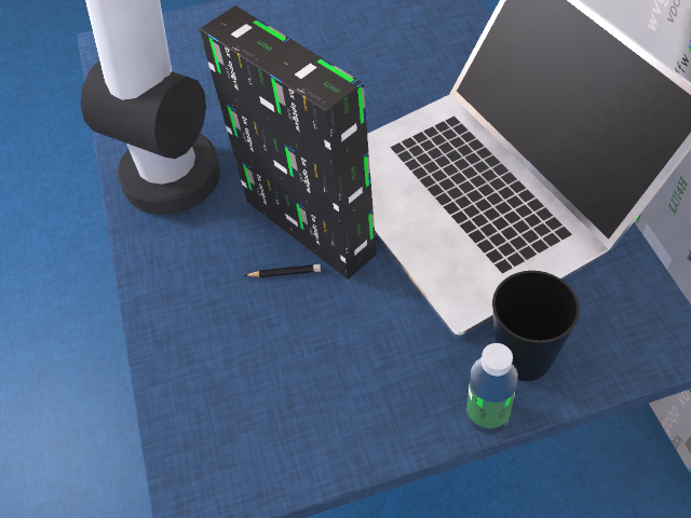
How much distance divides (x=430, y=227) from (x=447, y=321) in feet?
0.477

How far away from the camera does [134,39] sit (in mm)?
908

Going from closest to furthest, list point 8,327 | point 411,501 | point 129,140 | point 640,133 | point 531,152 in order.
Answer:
point 640,133 → point 129,140 → point 531,152 → point 411,501 → point 8,327

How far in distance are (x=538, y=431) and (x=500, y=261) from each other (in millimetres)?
223

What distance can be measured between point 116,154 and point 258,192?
0.269 metres

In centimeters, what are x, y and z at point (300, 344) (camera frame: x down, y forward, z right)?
(10.4, 95.2, -5.4)

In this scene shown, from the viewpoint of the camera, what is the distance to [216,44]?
84.9 centimetres

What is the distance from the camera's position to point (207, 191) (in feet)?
3.588

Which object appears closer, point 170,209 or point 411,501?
point 170,209

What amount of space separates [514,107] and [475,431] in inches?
18.25

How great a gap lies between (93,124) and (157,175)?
0.106 m

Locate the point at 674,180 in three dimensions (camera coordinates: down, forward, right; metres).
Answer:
(-0.126, 1.252, 0.530)

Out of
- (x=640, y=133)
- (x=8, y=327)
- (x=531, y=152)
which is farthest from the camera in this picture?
(x=8, y=327)

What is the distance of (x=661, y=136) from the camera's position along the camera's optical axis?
36.17 inches

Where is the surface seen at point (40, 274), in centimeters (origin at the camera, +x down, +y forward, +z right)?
(3.8, 188.8, -73.2)

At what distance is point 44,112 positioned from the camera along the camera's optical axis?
2226 millimetres

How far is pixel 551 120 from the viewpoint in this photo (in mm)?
1036

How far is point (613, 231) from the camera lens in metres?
0.977

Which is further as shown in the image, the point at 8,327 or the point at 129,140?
the point at 8,327

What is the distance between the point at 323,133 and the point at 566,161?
38.5 centimetres

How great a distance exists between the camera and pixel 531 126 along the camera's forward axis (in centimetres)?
106.2

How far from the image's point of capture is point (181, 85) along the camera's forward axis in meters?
0.975
